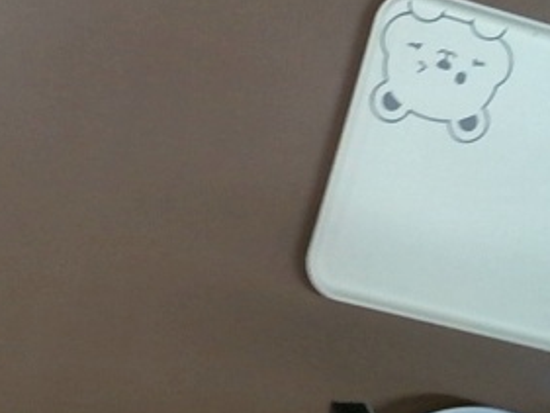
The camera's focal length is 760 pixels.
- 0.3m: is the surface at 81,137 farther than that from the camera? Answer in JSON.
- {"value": true}
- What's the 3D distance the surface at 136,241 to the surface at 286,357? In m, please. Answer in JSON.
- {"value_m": 0.164}
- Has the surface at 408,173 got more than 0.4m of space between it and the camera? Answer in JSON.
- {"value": true}
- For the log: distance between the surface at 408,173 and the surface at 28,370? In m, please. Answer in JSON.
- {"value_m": 0.357}
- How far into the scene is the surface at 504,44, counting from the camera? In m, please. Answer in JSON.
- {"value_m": 0.662}
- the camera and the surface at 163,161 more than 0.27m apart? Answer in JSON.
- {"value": true}
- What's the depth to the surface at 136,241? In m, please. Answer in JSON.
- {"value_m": 0.619}
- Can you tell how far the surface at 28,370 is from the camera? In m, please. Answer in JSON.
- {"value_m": 0.615}
